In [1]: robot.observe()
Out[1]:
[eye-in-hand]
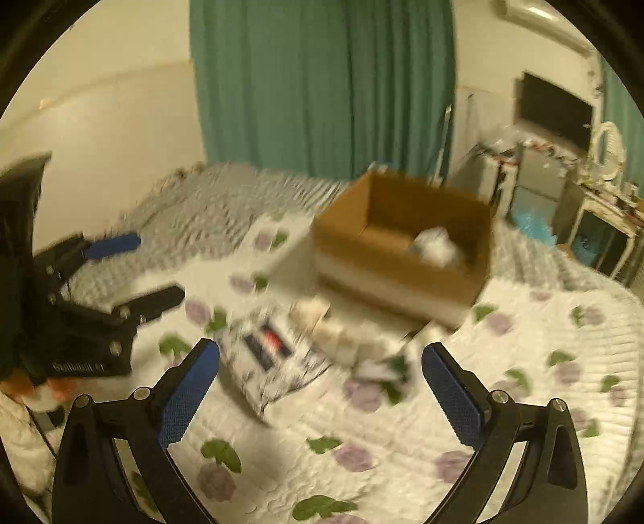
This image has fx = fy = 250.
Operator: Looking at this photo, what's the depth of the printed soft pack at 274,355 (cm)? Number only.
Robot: 22.1
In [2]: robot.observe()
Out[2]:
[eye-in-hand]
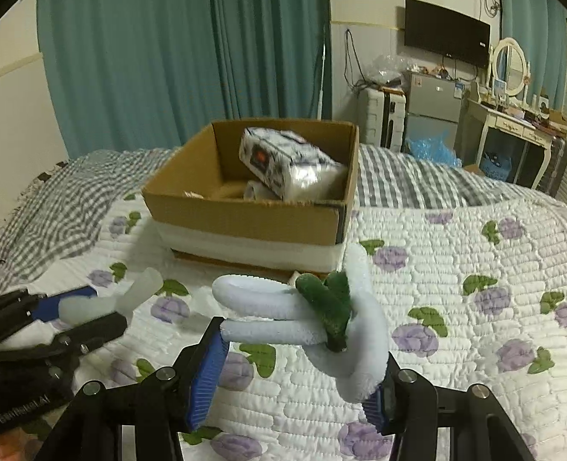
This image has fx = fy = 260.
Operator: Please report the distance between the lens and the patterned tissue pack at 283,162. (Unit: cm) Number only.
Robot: 25.8
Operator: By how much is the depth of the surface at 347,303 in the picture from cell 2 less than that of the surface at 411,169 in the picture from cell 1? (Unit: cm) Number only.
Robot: 190.6
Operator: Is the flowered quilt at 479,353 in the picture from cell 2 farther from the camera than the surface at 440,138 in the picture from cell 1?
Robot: No.
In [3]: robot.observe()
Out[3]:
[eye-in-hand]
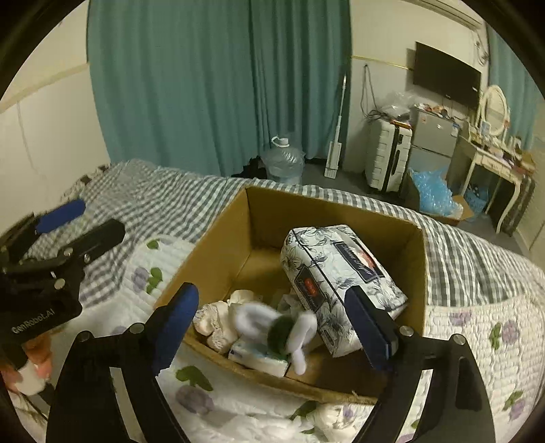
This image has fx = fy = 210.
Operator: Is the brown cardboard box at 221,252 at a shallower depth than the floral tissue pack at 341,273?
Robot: No.
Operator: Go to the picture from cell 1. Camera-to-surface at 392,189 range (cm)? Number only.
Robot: 39.4
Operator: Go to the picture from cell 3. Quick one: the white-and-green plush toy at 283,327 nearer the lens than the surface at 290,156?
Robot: Yes.
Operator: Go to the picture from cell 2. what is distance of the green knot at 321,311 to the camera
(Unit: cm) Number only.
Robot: 8.8
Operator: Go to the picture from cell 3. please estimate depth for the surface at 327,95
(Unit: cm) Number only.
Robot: 160.5
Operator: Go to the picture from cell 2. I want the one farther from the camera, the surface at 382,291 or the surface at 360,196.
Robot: surface at 360,196
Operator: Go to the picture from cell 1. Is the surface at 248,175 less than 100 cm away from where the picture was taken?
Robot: Yes.
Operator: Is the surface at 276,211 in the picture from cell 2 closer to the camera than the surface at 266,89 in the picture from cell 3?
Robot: Yes.
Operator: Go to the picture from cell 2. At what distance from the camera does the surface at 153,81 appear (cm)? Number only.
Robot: 117.6
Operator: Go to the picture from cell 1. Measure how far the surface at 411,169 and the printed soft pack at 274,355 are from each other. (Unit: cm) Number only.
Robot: 219.8
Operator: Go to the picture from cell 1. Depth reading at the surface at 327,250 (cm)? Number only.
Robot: 30.6
